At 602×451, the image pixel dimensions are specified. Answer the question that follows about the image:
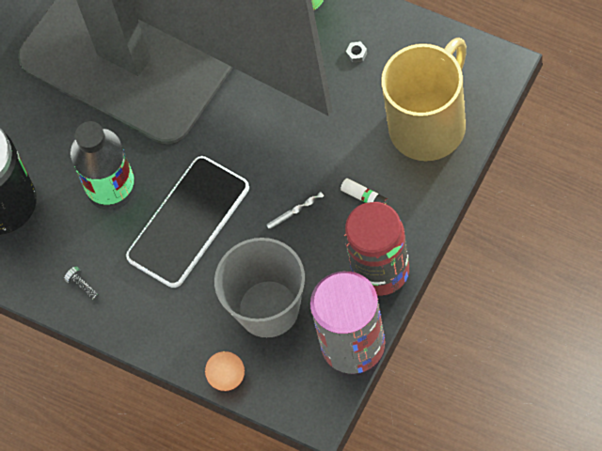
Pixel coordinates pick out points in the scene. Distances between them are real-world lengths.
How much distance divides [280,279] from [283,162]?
0.143 metres

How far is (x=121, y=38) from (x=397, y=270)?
390 mm

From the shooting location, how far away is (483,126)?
2.436 meters

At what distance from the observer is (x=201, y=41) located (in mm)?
2374

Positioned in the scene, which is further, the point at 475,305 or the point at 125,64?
the point at 475,305

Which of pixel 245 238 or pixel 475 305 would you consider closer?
pixel 245 238

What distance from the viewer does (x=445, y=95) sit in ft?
8.031

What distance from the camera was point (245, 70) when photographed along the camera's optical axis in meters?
2.376

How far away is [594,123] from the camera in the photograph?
332.9 centimetres

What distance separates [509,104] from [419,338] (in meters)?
0.830

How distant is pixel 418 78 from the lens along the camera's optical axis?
2.424 meters

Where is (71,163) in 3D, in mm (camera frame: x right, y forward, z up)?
(-248, 2467, 67)

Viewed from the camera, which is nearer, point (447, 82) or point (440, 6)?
point (447, 82)

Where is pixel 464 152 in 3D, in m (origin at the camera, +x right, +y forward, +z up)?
(0.174, 2.426, 0.078)

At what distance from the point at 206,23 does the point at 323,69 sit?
0.461 ft

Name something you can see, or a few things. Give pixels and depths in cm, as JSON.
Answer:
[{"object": "can", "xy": [348, 321], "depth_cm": 222.9}, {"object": "bolt", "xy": [76, 278], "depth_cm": 239.7}]

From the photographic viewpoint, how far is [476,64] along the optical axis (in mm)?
2468

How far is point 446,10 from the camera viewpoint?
3.430 metres
